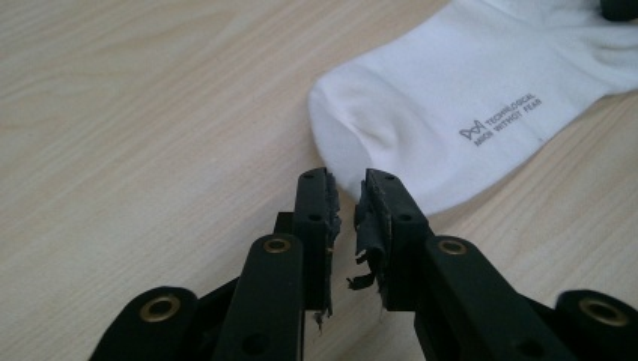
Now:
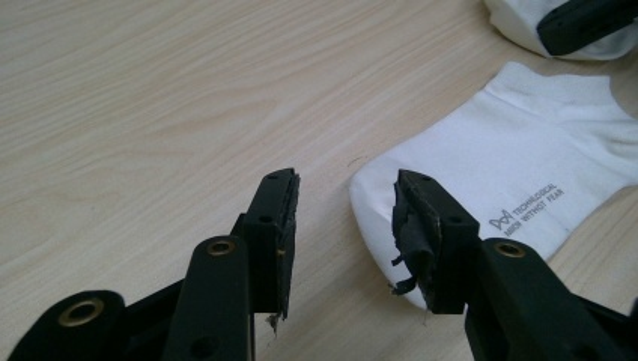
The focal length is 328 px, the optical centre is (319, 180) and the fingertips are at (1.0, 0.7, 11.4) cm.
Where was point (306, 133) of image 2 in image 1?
[265, 46]
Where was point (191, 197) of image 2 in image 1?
[140, 119]
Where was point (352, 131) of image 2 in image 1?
[317, 42]
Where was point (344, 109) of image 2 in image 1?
[309, 19]
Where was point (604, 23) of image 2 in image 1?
out of view
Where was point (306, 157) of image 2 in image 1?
[265, 72]
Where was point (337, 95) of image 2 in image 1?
[301, 4]
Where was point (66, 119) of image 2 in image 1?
out of view
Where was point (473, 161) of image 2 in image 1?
[448, 70]
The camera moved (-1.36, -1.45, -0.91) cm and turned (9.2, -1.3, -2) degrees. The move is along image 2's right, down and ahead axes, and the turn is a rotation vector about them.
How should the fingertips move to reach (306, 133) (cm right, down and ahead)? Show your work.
Match in image 1: (265, 46)
Lens distortion: small
Corrected for the turn = (265, 46) rotated by (-9.2, 1.3, 2) degrees = (279, 103)
Parallax in y = 103 - 133 = -30 px
Pixels from centre = 103 - 180 = -77 px
Depth = (focal length * move down - pixels from centre * move ahead) / parallax = (328 * (-1.45) - (-77) * (-0.91)) / (-30) = (-475.6 - 70.07) / (-30) = -545.67 / (-30) = 18.2 cm
Right of the camera = (x - centre x) * depth / focal length = (306 - 319) * 18.2 / 328 = -0.7 cm
Down from the camera = (y - centre y) * depth / focal length = (133 - 180) * 18.2 / 328 = -2.6 cm
Offset = (right, down, depth) - fingertips = (-0.7, -2.6, 18.2) - (1.0, 0.7, 11.4) = (-1.7, -3.3, 6.8) cm
Is that point where the fingertips would close? no
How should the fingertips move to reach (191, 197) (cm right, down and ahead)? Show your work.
Match in image 1: (140, 119)
Lens distortion: small
Corrected for the turn = (140, 119) rotated by (-9.2, 1.3, 2) degrees = (154, 167)
Parallax in x = 154 - 191 = -37 px
Pixels from centre = 154 - 319 = -165 px
Depth = (focal length * move right - pixels from centre * move ahead) / parallax = (328 * (-1.36) - (-165) * (-0.91)) / (-37) = (-446.08 - 150.15) / (-37) = -596.23 / (-37) = 16.1 cm
Right of the camera = (x - centre x) * depth / focal length = (191 - 319) * 16.1 / 328 = -6.3 cm
Down from the camera = (y - centre y) * depth / focal length = (197 - 180) * 16.1 / 328 = 0.8 cm
Offset = (right, down, depth) - fingertips = (-6.3, 0.8, 16.1) - (1.0, 0.7, 11.4) = (-7.3, 0.1, 4.7) cm
Is that point where the fingertips would close? no
